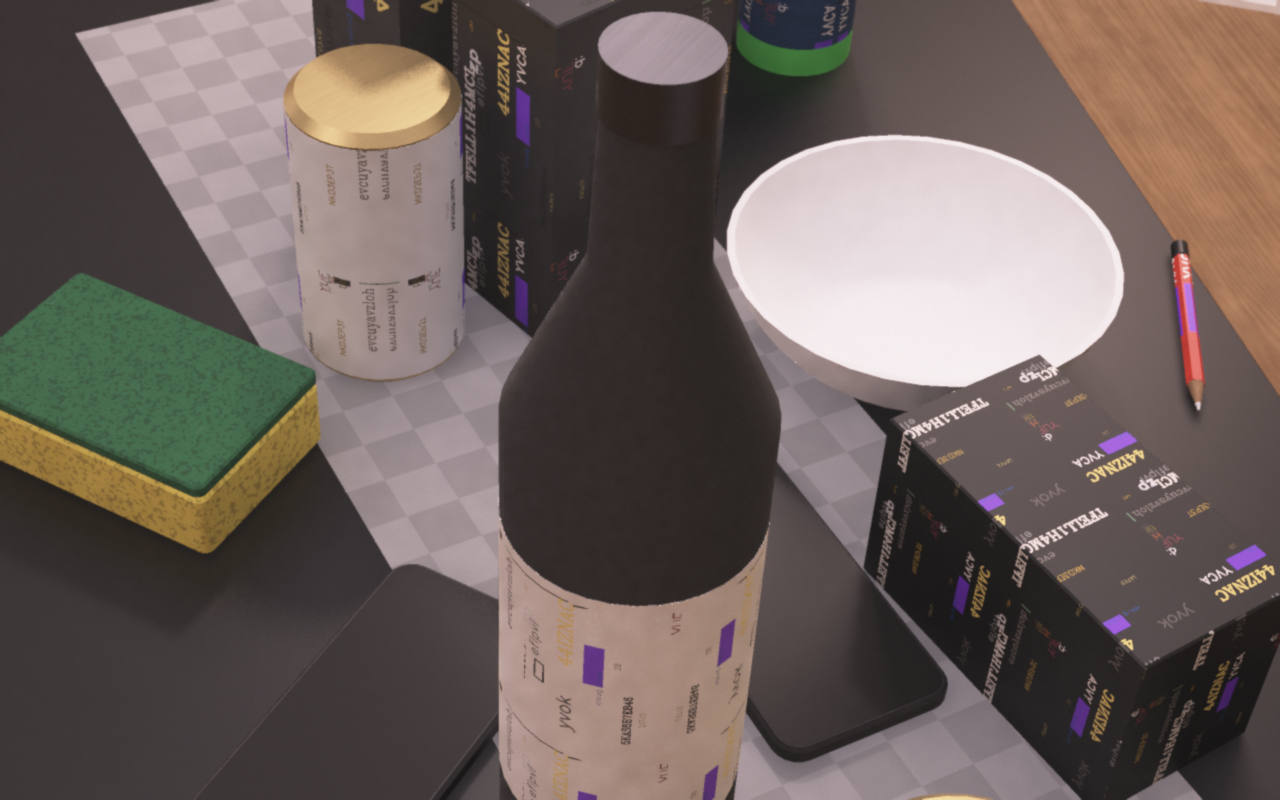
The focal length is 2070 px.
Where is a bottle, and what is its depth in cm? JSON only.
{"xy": [636, 464], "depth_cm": 52.4}
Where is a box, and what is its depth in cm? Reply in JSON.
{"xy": [1073, 579], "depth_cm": 66.6}
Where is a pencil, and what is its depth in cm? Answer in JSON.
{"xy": [1188, 320], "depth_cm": 87.3}
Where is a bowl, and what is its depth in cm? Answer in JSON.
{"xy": [920, 266], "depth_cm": 89.3}
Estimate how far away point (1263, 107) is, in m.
2.18
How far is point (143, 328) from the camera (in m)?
0.80
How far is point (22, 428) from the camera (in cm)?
76.7
